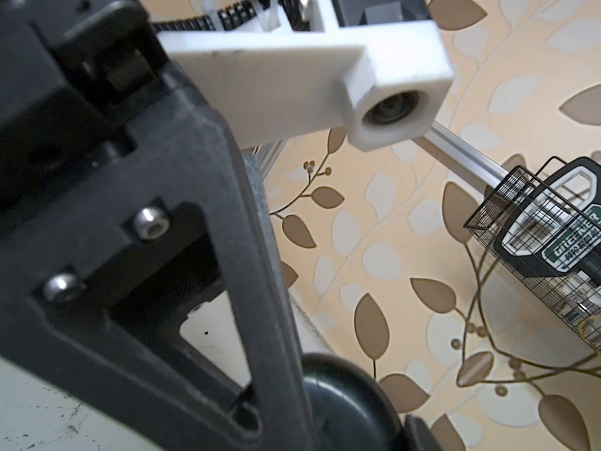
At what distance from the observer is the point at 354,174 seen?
2.317 ft

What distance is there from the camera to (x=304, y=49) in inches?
3.94

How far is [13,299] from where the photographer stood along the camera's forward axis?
7.1 centimetres

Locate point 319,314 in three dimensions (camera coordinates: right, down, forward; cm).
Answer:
(4.2, 17.8, 71.7)

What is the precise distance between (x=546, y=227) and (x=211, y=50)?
415 millimetres

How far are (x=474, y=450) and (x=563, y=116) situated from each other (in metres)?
0.51

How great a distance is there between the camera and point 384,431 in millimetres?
82

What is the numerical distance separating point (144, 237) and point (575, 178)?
444 mm

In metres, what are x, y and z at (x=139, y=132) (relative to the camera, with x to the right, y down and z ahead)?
(-0.035, -0.019, 0.077)

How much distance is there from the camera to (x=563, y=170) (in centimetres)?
37.2

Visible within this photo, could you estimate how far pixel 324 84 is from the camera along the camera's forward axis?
4.36 inches

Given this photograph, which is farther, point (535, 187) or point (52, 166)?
point (535, 187)

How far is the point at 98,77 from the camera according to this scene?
0.07 meters

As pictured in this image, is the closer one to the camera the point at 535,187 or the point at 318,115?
the point at 318,115

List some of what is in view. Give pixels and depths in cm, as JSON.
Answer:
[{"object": "glossy black charging case", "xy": [360, 425], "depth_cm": 8.2}]

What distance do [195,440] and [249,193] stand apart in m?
0.05

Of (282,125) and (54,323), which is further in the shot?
(282,125)

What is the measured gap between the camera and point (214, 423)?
2.94 inches
